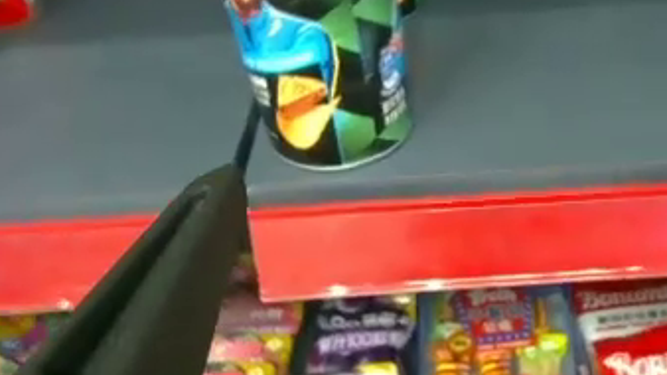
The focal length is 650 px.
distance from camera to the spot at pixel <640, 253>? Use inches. It's about 10.1in away.
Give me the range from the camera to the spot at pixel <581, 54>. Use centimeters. Its depth is about 32.1cm.
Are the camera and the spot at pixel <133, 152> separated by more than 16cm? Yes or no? yes
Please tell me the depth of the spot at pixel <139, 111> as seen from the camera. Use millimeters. Looks like 345mm.
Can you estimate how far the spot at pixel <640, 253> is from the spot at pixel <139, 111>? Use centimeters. My estimate is 25.0cm.
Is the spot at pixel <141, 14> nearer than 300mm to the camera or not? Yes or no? no
